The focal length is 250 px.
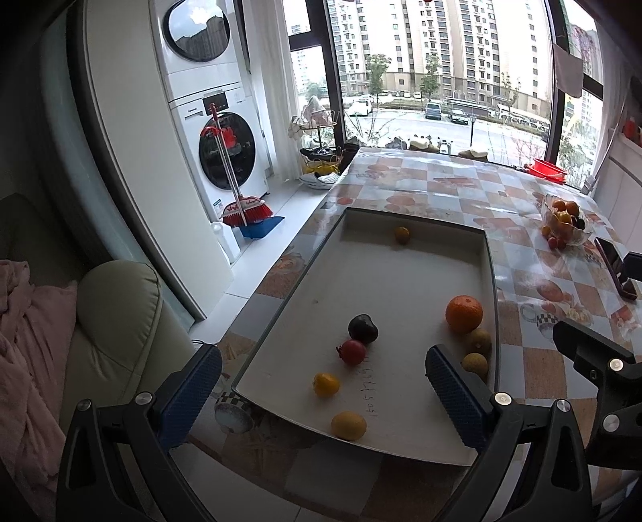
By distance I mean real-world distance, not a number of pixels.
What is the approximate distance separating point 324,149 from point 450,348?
169.2cm

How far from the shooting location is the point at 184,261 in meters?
0.821

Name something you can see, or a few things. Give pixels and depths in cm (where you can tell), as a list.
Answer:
- red fruit [352, 351]: 20.0 cm
- dark plum [362, 329]: 21.2 cm
- shallow white tray [405, 276]: 27.8 cm
- washer [242, 148]: 132.2 cm
- sofa [116, 333]: 37.5 cm
- glass bowl [565, 222]

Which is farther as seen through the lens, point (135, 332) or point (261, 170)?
point (261, 170)

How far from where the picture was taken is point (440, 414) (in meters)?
0.163

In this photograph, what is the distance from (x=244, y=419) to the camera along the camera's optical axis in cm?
18.1

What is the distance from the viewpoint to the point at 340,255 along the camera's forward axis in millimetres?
317

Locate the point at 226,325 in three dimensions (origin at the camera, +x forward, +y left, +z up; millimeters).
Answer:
(953, 401, -211)

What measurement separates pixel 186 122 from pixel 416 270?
1.230 m

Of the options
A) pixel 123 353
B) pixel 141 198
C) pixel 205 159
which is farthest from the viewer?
pixel 205 159

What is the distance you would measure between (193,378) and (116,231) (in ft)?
2.584

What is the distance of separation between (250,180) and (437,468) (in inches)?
65.58

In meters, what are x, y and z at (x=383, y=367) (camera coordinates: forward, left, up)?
(0.203, -0.053, -0.082)

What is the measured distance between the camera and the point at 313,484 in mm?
138

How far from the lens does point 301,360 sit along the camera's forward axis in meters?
0.220

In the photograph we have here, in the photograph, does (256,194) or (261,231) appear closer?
(261,231)

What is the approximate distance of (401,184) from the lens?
45.4 cm

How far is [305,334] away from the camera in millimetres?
241
